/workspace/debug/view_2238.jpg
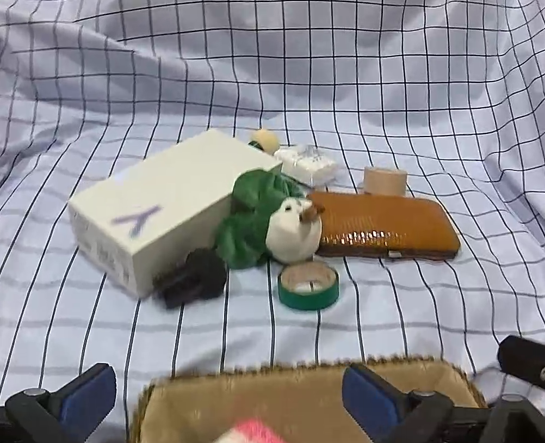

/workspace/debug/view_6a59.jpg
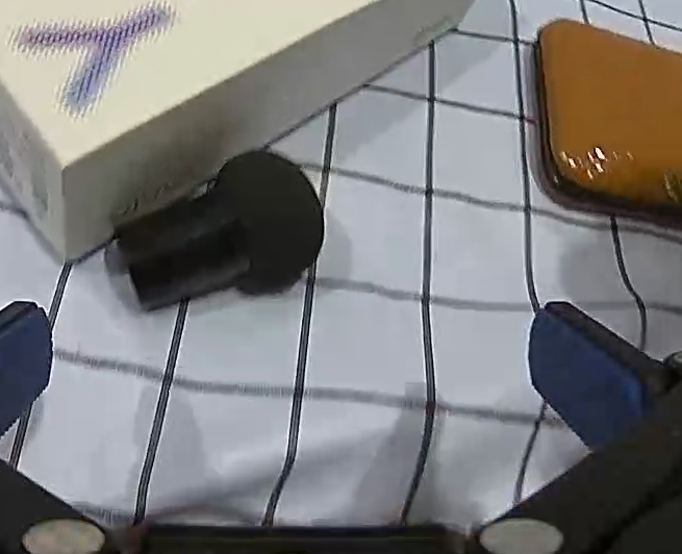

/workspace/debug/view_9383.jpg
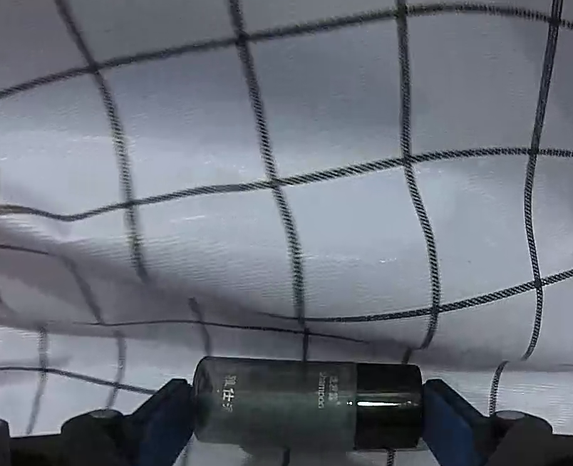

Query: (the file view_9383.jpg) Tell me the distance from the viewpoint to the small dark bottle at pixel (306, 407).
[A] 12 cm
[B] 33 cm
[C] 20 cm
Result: [A]
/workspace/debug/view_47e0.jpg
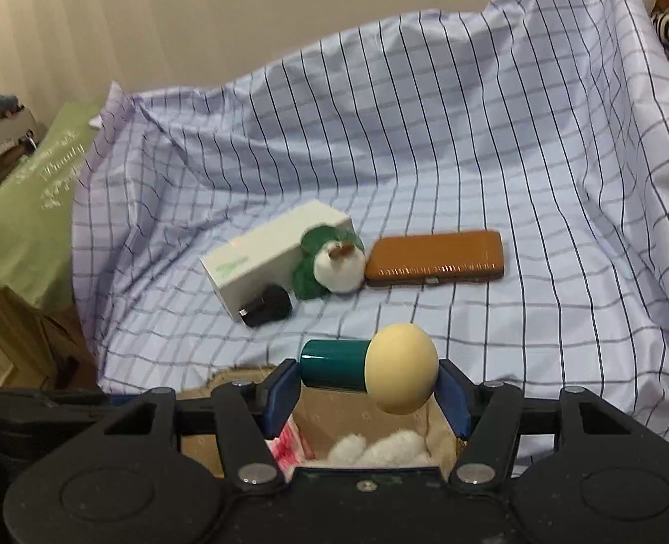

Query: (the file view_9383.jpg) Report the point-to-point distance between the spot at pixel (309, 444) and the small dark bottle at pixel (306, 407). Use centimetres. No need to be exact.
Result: 1 cm
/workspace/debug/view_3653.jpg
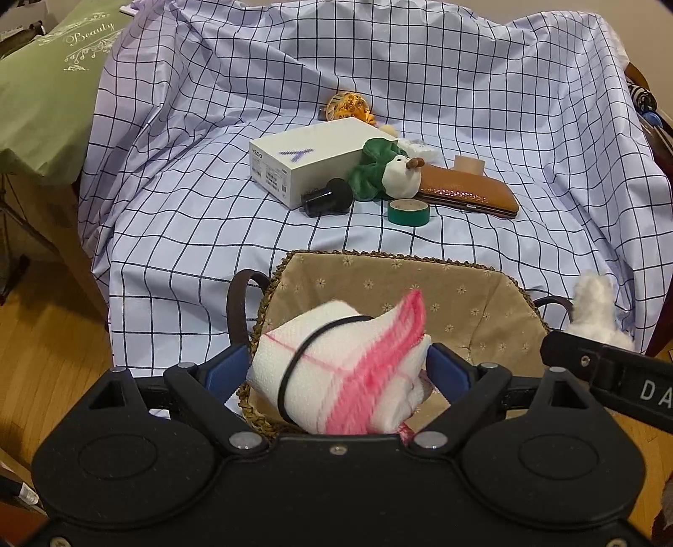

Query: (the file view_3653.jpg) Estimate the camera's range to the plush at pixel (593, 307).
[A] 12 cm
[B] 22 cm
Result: [A]
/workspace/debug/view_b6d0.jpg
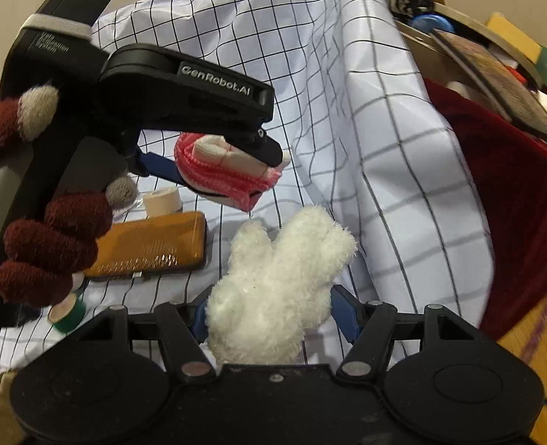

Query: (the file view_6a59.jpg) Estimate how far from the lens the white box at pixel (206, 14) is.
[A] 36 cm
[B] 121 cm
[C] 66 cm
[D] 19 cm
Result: [D]
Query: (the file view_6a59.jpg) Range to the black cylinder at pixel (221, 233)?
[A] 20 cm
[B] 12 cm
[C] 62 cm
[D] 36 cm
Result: [A]
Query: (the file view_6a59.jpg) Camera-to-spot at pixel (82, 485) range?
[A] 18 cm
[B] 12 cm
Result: [A]
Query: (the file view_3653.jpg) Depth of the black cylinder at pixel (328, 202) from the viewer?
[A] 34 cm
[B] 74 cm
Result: [A]
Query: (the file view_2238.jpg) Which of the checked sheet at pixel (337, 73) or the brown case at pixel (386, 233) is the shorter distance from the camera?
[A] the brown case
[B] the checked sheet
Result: [A]
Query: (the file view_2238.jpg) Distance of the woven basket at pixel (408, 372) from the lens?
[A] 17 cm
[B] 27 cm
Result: [B]
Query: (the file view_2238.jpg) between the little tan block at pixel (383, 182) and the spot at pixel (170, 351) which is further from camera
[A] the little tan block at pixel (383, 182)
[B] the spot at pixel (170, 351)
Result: [A]
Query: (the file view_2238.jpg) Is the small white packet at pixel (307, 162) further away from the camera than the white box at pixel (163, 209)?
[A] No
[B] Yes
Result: [B]
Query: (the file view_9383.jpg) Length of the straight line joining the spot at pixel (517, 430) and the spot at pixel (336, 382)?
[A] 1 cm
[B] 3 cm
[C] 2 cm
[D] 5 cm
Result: [D]
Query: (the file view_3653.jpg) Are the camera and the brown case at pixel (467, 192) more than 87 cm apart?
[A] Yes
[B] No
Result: [B]
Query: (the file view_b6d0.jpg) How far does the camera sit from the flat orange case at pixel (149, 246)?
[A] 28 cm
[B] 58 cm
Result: [A]
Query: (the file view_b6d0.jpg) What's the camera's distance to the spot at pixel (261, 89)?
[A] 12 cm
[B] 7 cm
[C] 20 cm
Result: [A]
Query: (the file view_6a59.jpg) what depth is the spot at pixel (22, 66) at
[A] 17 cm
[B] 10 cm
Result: [A]
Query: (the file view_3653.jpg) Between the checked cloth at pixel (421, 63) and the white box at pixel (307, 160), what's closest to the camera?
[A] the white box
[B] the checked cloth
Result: [A]
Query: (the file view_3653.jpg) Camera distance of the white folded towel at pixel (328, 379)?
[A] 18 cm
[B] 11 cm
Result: [B]
